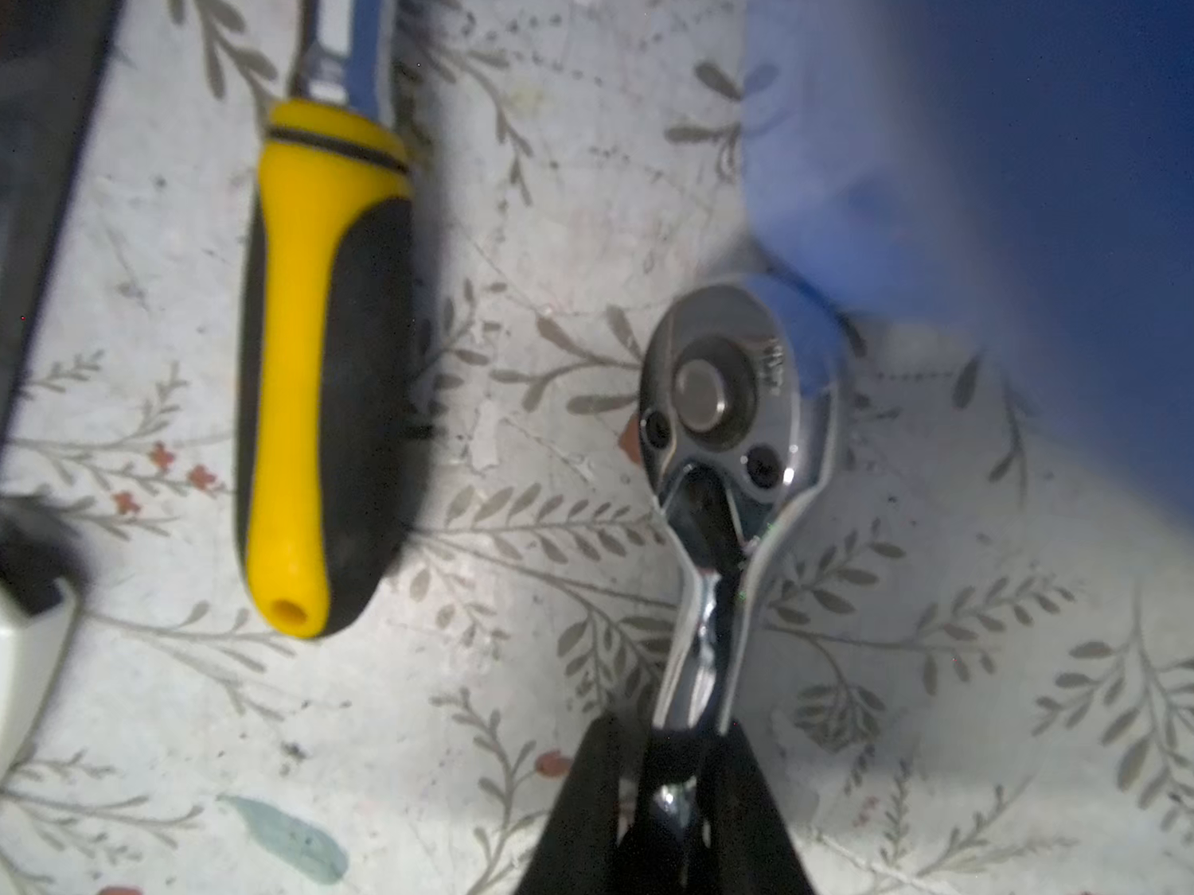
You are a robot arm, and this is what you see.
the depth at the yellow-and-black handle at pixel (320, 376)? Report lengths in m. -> 0.068
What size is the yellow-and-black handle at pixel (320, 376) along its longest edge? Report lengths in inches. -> 2.6
